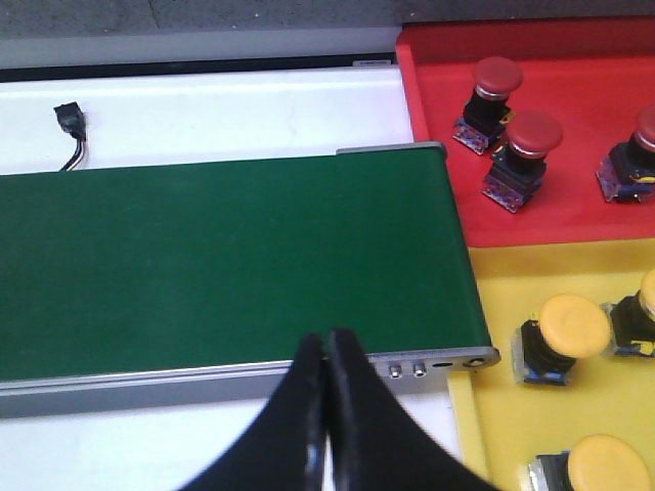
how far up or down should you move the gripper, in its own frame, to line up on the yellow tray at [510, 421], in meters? In the tool frame, the vertical correction needed to align with the yellow tray at [510, 421] is 0.156m down.
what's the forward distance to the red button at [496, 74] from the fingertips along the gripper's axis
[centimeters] Counting only the direction the gripper points, the red button at [496, 74] is ahead of the jaw tips by 31.0cm.
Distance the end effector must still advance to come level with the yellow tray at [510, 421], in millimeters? The approach depth from the fingertips to the yellow tray at [510, 421] is about 165mm.
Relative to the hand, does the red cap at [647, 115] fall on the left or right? To reach the red cap at [647, 115], the hand has to go right.
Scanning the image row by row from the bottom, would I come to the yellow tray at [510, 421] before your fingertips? Yes.
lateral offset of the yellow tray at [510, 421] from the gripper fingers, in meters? The left/right displacement of the yellow tray at [510, 421] relative to the tool tip is 0.115m to the right.
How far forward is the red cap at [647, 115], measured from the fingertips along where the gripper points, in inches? Only counting the approach direction, the red cap at [647, 115] is forward of the fingertip plane by 10.7in.
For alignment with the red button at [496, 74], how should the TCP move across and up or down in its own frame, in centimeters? The alignment correction needed for the red button at [496, 74] in the gripper frame is 12.7cm to the right and 4.9cm up.
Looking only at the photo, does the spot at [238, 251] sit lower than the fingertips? No.
